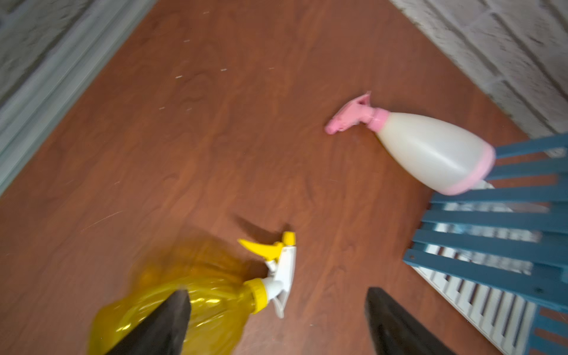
(1) How far forward along the approach axis does the cream-pink bottle at <444, 156> sit relative to the gripper's fingertips (centimeters)?
Solution: 18.6 cm
(2) how far sideways is the cream-pink bottle at <444, 156> from the tool tip
Use centimeters.
Solution: Right by 21.7 cm
(3) The yellow bottle at <223, 298> is to the right of the end effector, true? Write 1 for yes and 0 for no.
Solution: 0
(4) How big a vertical shift, in the gripper frame, aims the gripper at the yellow bottle at <223, 298> (centimeters)?
Solution: Down by 8.5 cm
(5) How far should the end effector advance along its axis to be level with the yellow bottle at <223, 298> (centimeters)?
Solution: 5.8 cm
